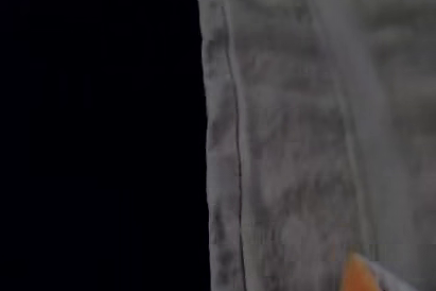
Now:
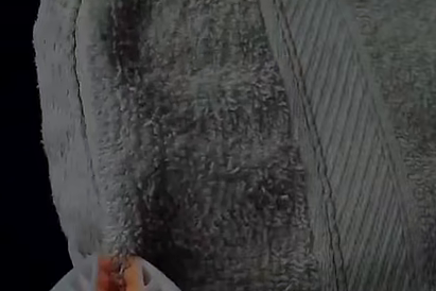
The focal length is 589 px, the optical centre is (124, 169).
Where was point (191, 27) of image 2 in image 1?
out of view
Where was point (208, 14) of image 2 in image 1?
out of view
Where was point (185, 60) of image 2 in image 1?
out of view
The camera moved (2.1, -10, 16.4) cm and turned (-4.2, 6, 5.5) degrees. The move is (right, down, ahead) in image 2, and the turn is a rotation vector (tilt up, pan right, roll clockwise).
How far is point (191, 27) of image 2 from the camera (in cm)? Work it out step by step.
In image 1: out of view, so can't triangulate
Depth ≈ 14.1 cm
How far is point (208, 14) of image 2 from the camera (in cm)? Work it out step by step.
In image 1: out of view, so can't triangulate
Depth ≈ 14.4 cm
